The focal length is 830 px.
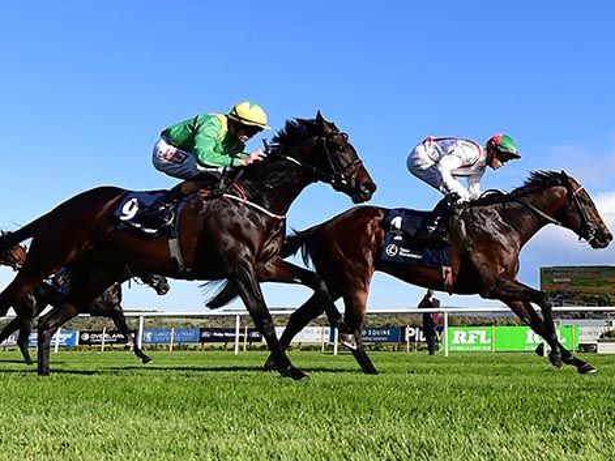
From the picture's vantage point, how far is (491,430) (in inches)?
128

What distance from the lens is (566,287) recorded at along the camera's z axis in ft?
172

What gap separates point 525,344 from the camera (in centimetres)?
2151

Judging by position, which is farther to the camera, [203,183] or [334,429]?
[203,183]

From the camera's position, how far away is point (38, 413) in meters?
4.04

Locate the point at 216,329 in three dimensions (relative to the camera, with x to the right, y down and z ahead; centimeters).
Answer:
(-334, 363, 3031)

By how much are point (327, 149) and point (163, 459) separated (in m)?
4.69

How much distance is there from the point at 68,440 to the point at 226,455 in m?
0.73

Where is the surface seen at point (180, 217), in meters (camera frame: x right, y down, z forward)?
(-1.06, -0.11, 6.91)

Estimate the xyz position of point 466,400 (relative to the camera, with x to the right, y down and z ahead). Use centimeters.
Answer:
(85, 91, 446)

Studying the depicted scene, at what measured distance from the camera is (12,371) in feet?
29.6

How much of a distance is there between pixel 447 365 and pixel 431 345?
23.4ft

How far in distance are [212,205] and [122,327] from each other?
5.94 m

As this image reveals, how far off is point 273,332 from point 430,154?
3.34 meters

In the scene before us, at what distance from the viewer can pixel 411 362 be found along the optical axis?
11863 mm

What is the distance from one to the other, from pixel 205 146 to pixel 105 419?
3656 mm

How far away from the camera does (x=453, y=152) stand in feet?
29.0

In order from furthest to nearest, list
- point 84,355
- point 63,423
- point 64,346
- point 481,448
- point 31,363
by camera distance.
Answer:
point 64,346 → point 84,355 → point 31,363 → point 63,423 → point 481,448

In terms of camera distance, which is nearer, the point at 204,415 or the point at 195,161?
the point at 204,415

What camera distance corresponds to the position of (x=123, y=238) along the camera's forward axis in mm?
7172

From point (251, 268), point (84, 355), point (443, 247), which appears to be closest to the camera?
point (251, 268)

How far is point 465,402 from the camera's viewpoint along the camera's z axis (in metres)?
4.32
